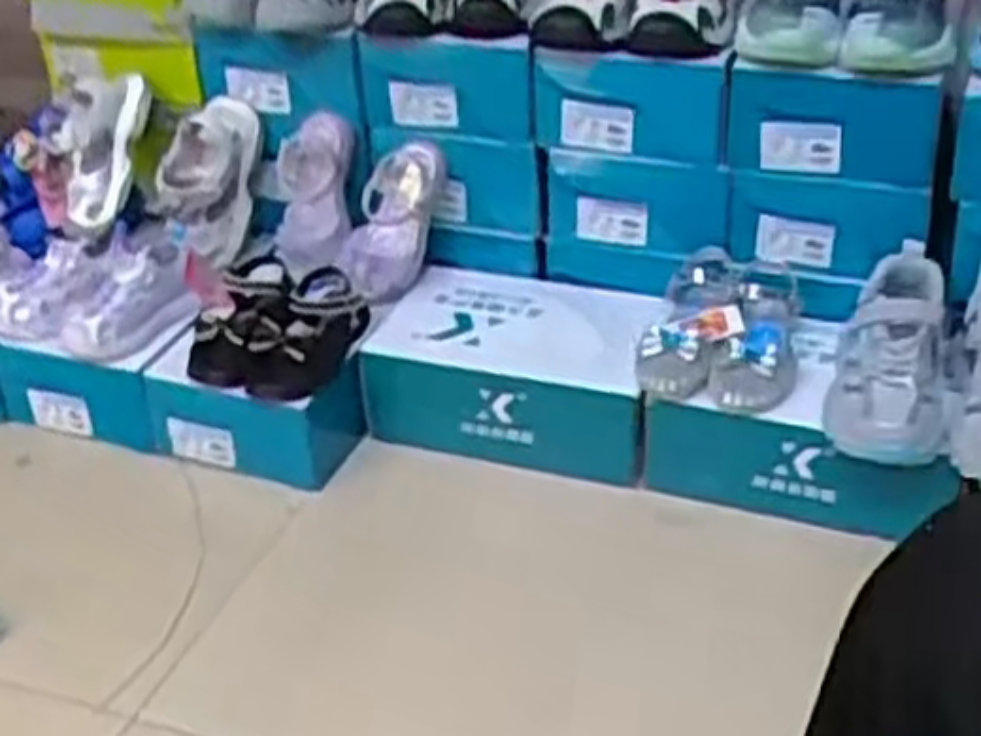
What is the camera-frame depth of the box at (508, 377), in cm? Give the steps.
Opposite edges: (359, 350), (641, 396)
True size across the line of sight ≈ 32.7 cm
Size in the image = sqrt((641 - 359)^2 + (396 - 350)^2) = 286 px
Focal length ≈ 1320 px
Depth = focal length * true size / size in the image = 1320 * 32.7 / 286 = 150.9 cm
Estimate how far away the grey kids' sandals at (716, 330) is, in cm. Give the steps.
Opposite edges: (721, 248), (721, 409)
True size across the line of sight ≈ 16.9 cm
Size in the image = 409 - 248 = 161 px
Depth = focal length * true size / size in the image = 1320 * 16.9 / 161 = 138.6 cm
